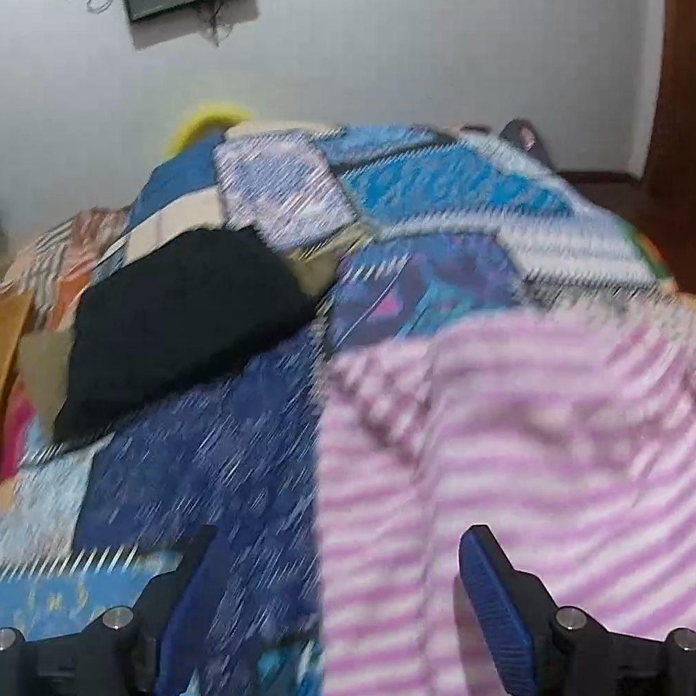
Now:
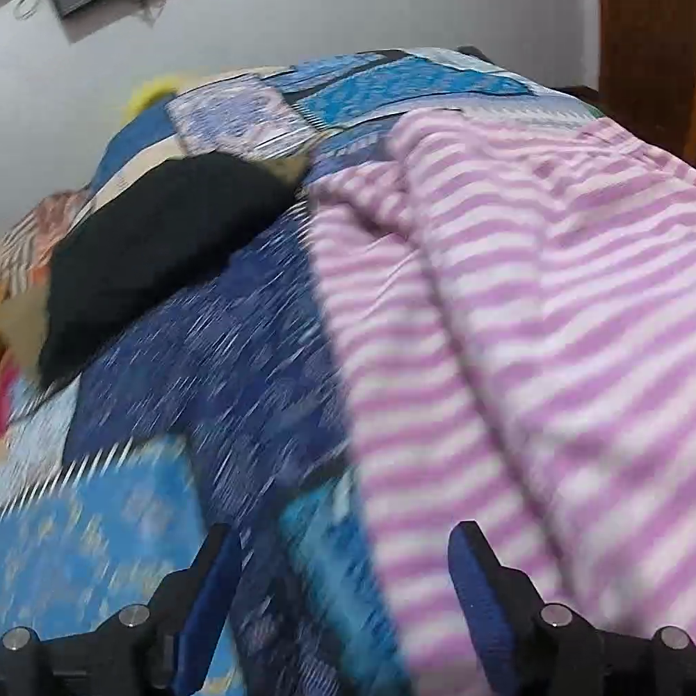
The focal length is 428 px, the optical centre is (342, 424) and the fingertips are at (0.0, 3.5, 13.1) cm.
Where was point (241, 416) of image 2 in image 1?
[235, 555]
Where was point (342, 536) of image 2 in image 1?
[300, 690]
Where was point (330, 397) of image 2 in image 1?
[310, 579]
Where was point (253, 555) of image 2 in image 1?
[230, 679]
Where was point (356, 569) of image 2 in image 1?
out of view
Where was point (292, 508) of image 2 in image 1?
[267, 657]
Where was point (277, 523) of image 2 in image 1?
[254, 664]
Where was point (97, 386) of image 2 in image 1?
[109, 474]
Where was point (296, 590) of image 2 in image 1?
out of view
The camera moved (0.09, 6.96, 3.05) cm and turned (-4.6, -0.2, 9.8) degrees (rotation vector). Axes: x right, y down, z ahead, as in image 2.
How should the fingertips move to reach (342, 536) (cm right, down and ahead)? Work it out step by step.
In image 1: (300, 690)
Lens distortion: too large to triangulate
Estimated depth ≈ 14.5 cm
Right of the camera = (x - centre x) × depth / focal length = (342 - 342) × 14.5 / 428 = 0.0 cm
Down from the camera = (y - centre y) × depth / focal length = (536 - 424) × 14.5 / 428 = 3.8 cm
Offset = (right, down, depth) - fingertips = (0.0, 3.8, 14.5) - (0.0, 3.5, 13.1) = (0.0, 0.3, 1.4) cm
Is that point where the fingertips would close? maybe
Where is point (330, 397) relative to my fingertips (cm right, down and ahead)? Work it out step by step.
In image 1: (310, 579)
Lens distortion: small
Corrected for the turn = (310, 579) rotated by (4.6, 0.2, -9.8) degrees = (336, 544)
Parallax in y = 544 - 397 = 147 px
Pixels from centre = 544 - 424 = 120 px
Depth = (focal length × move down - pixels from centre × move ahead) / parallax = (428 × 6.96 - 120 × 3.05) / 147 = (2978.88 - 366) / 147 = 2612.88 / 147 = 17.8 cm
Right of the camera = (x - centre x) × depth / focal length = (330 - 342) × 17.8 / 428 = -0.5 cm
Down from the camera = (y - centre y) × depth / focal length = (397 - 424) × 17.8 / 428 = -1.1 cm
Offset = (right, down, depth) - fingertips = (-0.5, -1.1, 17.8) - (0.0, 3.5, 13.1) = (-0.5, -4.6, 4.7) cm
Is that point where the fingertips would close? no
